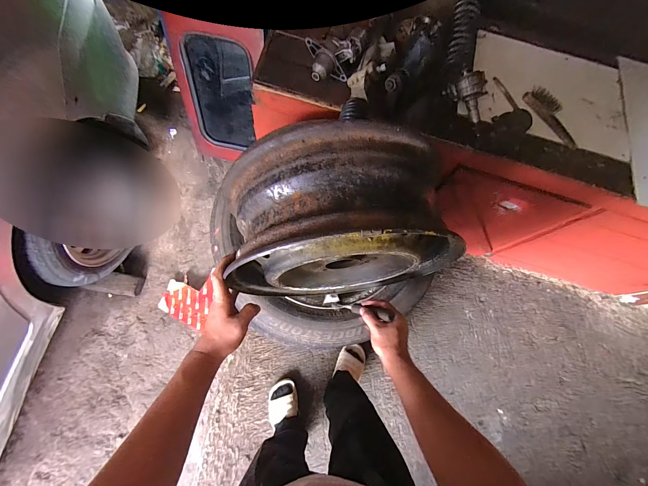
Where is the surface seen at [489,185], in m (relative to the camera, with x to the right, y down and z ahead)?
(0.518, -0.179, 0.910)

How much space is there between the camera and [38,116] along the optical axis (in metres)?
0.862

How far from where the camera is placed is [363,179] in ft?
1.215

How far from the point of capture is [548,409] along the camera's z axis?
4.127ft

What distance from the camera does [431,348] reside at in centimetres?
128.6

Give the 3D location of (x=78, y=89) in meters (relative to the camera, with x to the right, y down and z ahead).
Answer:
(-0.793, -0.497, 0.941)

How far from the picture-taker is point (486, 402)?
1243 millimetres

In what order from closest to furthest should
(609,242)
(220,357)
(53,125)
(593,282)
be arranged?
(220,357) → (53,125) → (609,242) → (593,282)

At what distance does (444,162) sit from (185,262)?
3.892ft

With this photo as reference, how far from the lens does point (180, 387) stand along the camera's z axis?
37.0 cm

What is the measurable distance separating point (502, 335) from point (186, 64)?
172.3 cm

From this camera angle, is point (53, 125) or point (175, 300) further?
point (175, 300)

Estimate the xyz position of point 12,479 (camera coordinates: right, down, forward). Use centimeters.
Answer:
(-116.2, 88.1, 108.6)

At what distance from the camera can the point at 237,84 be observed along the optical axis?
3.818 feet

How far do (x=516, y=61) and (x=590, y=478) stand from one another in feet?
5.384

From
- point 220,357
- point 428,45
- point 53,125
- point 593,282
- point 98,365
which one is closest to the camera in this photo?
point 220,357

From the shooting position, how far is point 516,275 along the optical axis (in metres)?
1.404

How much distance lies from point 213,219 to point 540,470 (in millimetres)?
1600

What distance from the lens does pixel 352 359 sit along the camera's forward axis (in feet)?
3.938

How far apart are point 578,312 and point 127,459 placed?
5.796 feet

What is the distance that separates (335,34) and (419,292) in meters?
0.700

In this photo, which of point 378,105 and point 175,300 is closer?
point 378,105

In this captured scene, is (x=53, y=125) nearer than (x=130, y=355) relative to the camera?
Yes
